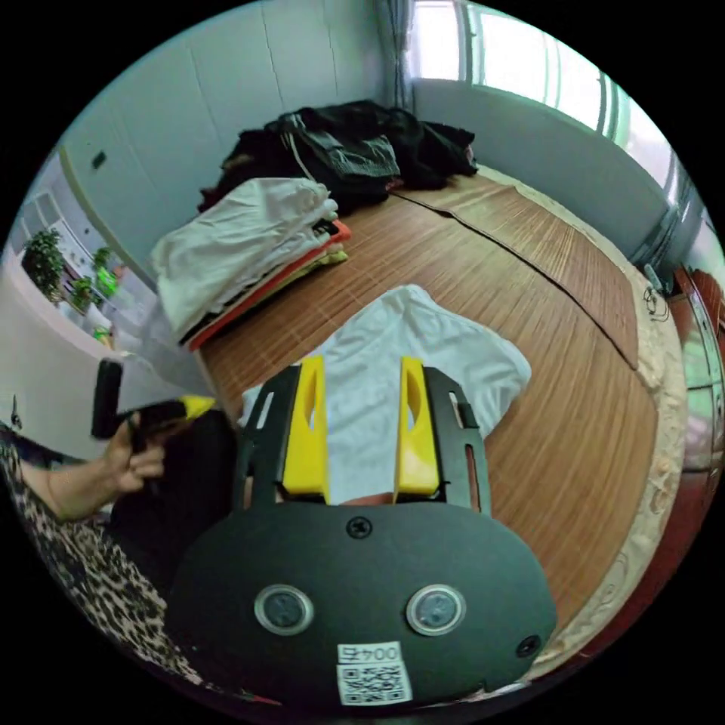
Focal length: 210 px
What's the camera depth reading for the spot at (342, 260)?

20.2 inches

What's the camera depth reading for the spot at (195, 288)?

12.9 inches

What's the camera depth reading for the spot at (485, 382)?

12.9 inches

